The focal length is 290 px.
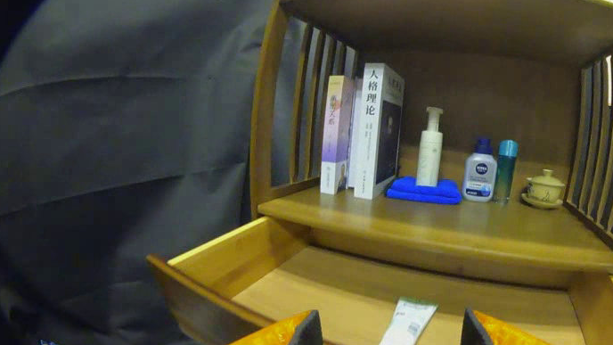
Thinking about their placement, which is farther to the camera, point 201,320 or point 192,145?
point 192,145

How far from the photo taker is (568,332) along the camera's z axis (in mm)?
194

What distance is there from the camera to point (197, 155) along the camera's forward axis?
0.959m

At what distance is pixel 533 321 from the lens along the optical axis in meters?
0.241

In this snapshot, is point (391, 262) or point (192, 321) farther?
point (391, 262)

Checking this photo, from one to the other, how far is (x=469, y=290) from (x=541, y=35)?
51.1cm

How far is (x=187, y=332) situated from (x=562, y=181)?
2.531 ft

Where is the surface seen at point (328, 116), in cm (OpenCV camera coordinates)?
(3.5, -11.5, 51.7)

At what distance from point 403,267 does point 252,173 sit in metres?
0.302

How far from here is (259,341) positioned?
4.23 inches

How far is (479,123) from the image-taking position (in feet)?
1.825

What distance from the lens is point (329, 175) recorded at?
0.530 meters

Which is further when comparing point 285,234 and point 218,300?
point 285,234

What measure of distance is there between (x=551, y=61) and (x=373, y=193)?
20.17 inches

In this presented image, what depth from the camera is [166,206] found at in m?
0.888

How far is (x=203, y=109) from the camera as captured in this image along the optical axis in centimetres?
96.4

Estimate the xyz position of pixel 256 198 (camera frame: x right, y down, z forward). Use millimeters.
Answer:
(-82, 45, 463)

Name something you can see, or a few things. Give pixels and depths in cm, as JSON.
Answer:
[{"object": "small tube", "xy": [405, 327], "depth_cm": 28.6}, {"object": "open drawer", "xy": [356, 296], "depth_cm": 37.5}]
